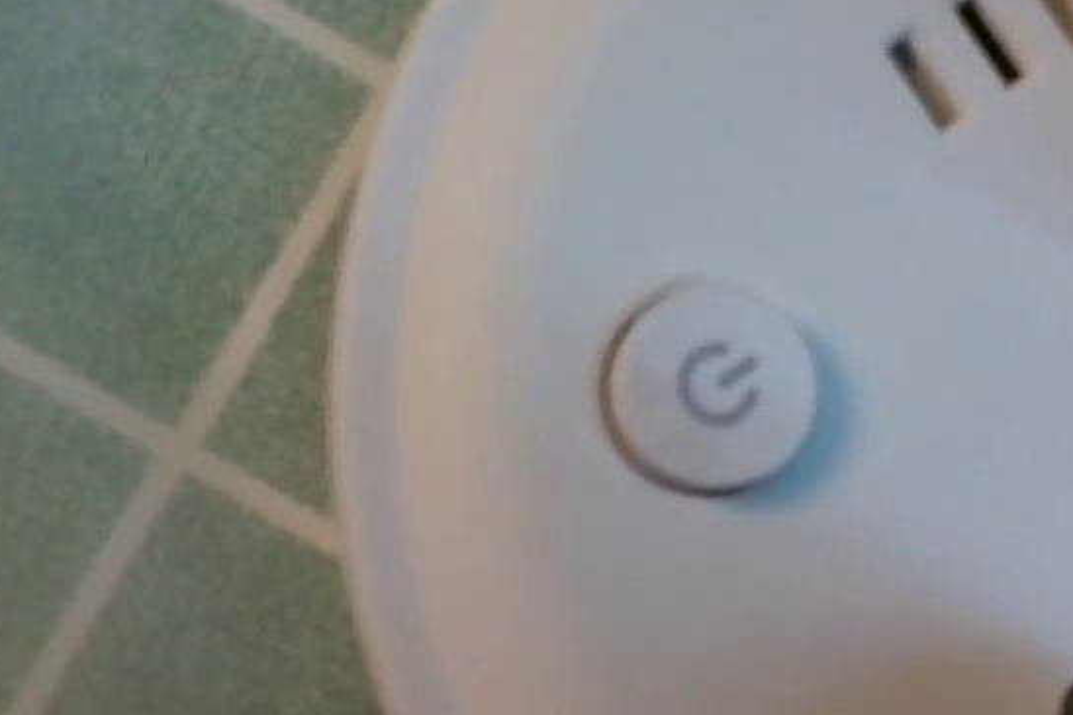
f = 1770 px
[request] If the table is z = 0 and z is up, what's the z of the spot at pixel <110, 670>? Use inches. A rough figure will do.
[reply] approx. 0 inches
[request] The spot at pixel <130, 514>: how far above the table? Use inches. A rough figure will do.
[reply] approx. 0 inches
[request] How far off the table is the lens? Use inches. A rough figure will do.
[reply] approx. 6 inches
